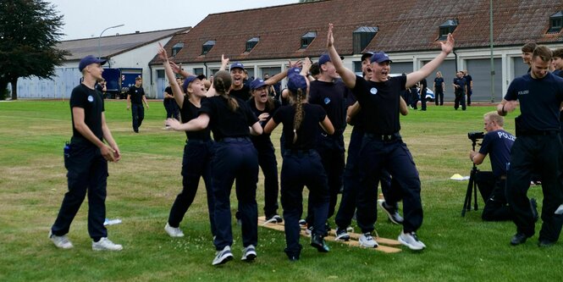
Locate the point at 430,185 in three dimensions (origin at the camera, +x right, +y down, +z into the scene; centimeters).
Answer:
(255, 77, 1305)

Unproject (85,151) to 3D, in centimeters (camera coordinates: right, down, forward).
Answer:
(-218, 11, 846)

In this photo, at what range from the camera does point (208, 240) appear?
360 inches

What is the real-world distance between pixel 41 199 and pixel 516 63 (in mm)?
47089

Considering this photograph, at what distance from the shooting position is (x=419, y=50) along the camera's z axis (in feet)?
192

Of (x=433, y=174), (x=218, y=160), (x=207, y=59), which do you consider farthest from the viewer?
(x=207, y=59)

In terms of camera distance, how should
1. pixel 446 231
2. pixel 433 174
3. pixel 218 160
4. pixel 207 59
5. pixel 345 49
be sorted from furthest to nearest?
pixel 207 59, pixel 345 49, pixel 433 174, pixel 446 231, pixel 218 160

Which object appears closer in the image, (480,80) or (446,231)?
(446,231)

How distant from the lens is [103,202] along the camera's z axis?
8688 millimetres

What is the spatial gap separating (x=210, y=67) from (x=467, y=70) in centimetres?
2851

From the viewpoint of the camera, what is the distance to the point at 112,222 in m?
10.2

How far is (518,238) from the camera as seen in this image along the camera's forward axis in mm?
8539

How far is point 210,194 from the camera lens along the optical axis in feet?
29.5

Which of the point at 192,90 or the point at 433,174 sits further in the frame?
the point at 433,174

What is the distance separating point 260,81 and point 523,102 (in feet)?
10.2

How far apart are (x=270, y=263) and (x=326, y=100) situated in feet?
7.79

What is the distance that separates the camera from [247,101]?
974cm

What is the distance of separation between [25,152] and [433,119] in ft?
58.3

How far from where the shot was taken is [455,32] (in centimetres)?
5847

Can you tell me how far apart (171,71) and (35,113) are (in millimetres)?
36908

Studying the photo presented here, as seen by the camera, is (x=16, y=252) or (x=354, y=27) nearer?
(x=16, y=252)

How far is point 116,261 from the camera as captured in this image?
8070 mm

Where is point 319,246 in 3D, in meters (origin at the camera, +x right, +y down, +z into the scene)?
(0.42, 1.15, 8.33)
